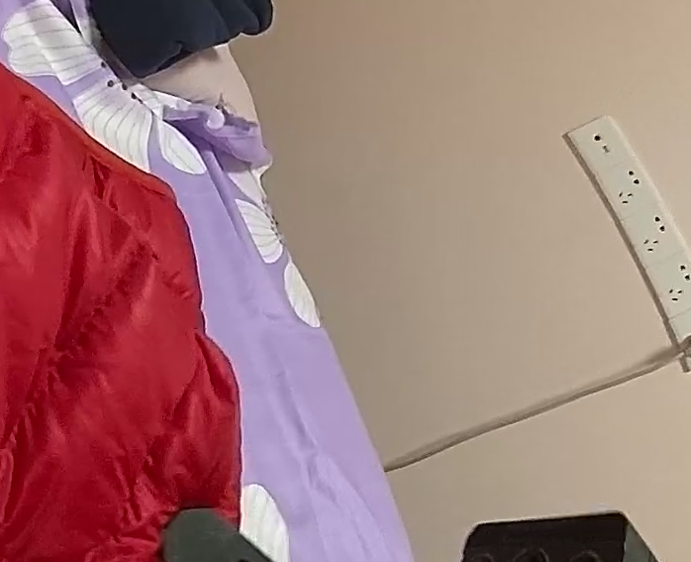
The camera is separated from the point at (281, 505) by 38.0 cm.
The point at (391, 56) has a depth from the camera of 117.9 cm.
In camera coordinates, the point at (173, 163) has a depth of 51.0 cm.
